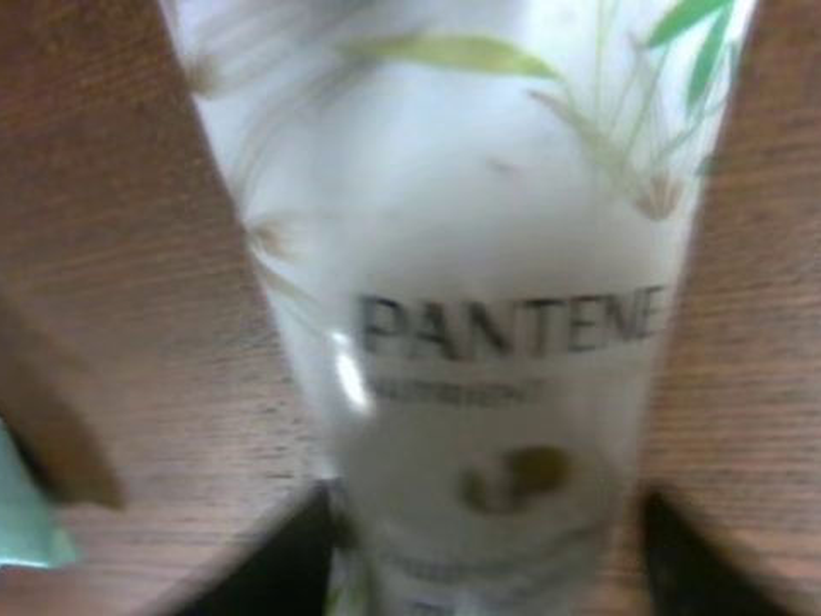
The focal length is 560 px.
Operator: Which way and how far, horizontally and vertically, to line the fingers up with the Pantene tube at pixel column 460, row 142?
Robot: left 0.1 in, up 2.4 in
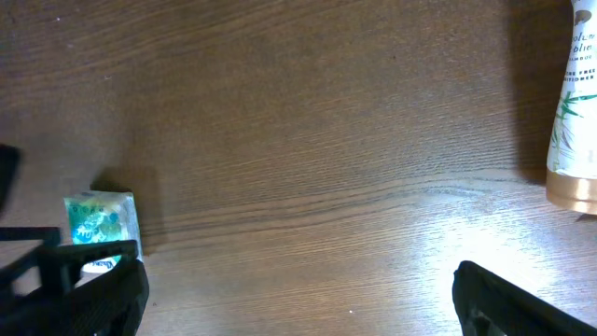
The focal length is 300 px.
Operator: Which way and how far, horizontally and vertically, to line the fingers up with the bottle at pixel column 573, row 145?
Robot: right 7.2 in, up 0.1 in
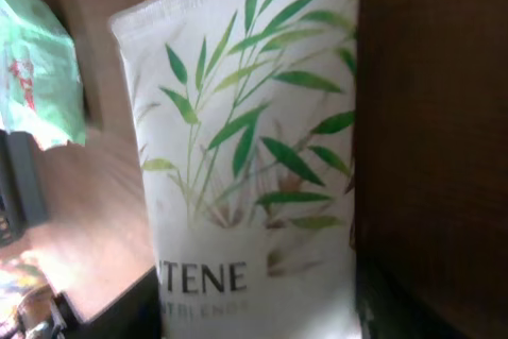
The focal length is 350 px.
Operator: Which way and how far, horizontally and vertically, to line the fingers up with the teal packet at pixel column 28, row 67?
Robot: left 6.7 in, up 0.9 in
